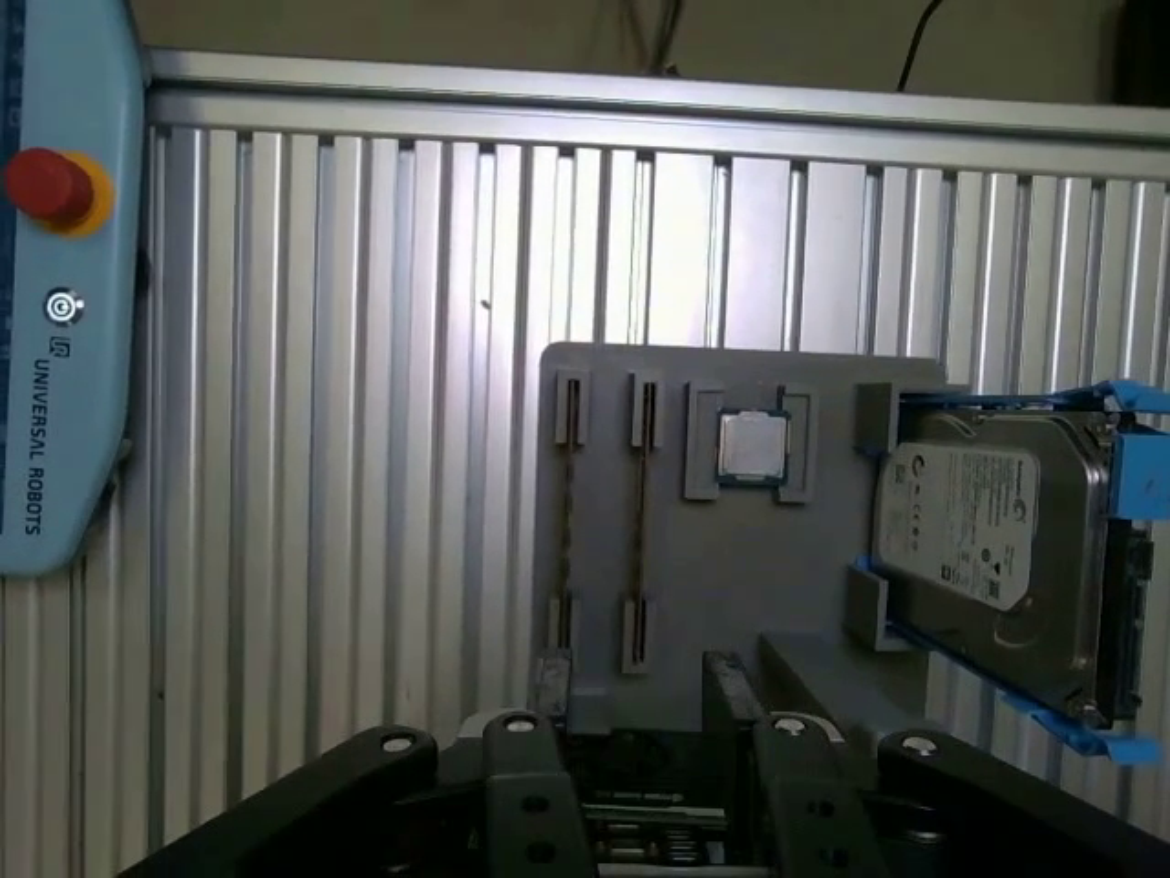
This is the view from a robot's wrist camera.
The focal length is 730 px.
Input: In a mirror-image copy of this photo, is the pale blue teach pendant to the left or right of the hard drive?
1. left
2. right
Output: 2
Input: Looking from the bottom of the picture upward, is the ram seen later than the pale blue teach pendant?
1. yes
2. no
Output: 2
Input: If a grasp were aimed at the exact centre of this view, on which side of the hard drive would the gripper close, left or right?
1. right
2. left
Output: 2
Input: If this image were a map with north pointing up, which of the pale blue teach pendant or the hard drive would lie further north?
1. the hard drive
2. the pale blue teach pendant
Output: 2
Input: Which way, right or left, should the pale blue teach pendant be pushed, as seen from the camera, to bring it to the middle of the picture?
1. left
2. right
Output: 2
